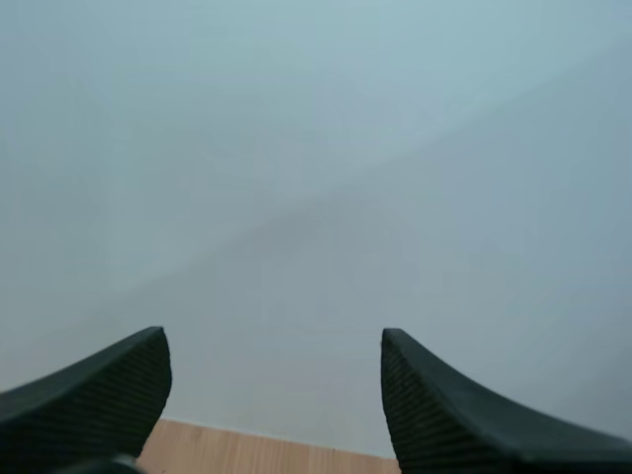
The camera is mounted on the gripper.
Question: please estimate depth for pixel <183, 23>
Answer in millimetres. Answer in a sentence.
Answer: The estimated depth of pixel <183, 23> from the camera is 239 mm.

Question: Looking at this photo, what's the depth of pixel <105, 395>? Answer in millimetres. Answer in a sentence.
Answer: The camera is separated from pixel <105, 395> by 82 mm.

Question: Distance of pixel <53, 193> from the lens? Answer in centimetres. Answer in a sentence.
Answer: Pixel <53, 193> appears at a camera distance of 30.9 cm.

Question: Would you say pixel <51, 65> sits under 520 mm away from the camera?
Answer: yes

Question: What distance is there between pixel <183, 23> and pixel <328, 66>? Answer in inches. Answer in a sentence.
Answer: A straight line from pixel <183, 23> to pixel <328, 66> would be 3.8 in long.

